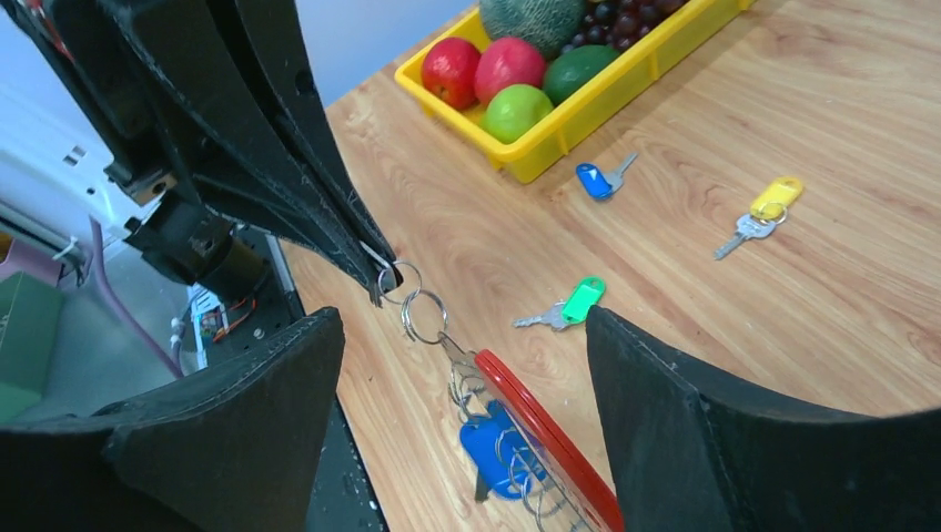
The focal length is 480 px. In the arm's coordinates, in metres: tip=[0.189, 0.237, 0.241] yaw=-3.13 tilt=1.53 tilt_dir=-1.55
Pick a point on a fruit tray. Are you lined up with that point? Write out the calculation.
Fruit tray: pixel (579, 115)
Spot straight below the gripper: (572, 481)
Error right in the image ≈ 0.059 m
Error up in the image ≈ 0.313 m
Image right, in the arm's axes = (cos(yaw), sin(yaw)) = (cos(-3.13), sin(-3.13)) = (-1.000, -0.012)
Image up, in the arm's axes = (-sin(yaw), cos(yaw)) = (0.012, -1.000)
Move = error right × image right + error up × image up = 0.059 × (-1.000, -0.012) + 0.313 × (0.012, -1.000) = (-0.055, -0.314) m
Goal = tip + move = (0.189, 0.237) + (-0.055, -0.314) = (0.134, -0.077) m
Length of the move = √((-0.055)² + (-0.314)²) = 0.319 m
Lined up (within 0.02 m)? 0.319 ≥ 0.02, so no
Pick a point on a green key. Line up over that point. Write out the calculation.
Green key: pixel (589, 290)
Spot straight below the gripper: (572, 481)
Error right in the image ≈ 0.035 m
Error up in the image ≈ 0.141 m
Image right, in the arm's axes = (cos(yaw), sin(yaw)) = (cos(-3.13), sin(-3.13)) = (-1.000, -0.012)
Image up, in the arm's axes = (-sin(yaw), cos(yaw)) = (0.012, -1.000)
Move = error right × image right + error up × image up = 0.035 × (-1.000, -0.012) + 0.141 × (0.012, -1.000) = (-0.033, -0.141) m
Goal = tip + move = (0.189, 0.237) + (-0.033, -0.141) = (0.156, 0.096) m
Length of the move = √((-0.033)² + (-0.141)²) = 0.145 m
Lined up before the move (within 0.02 m)? 0.145 ≥ 0.02, so no
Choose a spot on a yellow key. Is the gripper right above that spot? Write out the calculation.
Yellow key: pixel (769, 205)
Spot straight below the gripper: (572, 481)
Error right in the image ≈ 0.183 m
Error up in the image ≈ 0.185 m
Image right, in the arm's axes = (cos(yaw), sin(yaw)) = (cos(-3.13), sin(-3.13)) = (-1.000, -0.012)
Image up, in the arm's axes = (-sin(yaw), cos(yaw)) = (0.012, -1.000)
Move = error right × image right + error up × image up = 0.183 × (-1.000, -0.012) + 0.185 × (0.012, -1.000) = (-0.181, -0.187) m
Goal = tip + move = (0.189, 0.237) + (-0.181, -0.187) = (0.008, 0.050) m
Length of the move = √((-0.181)² + (-0.187)²) = 0.260 m
Lined up (within 0.02 m)? 0.260 ≥ 0.02, so no
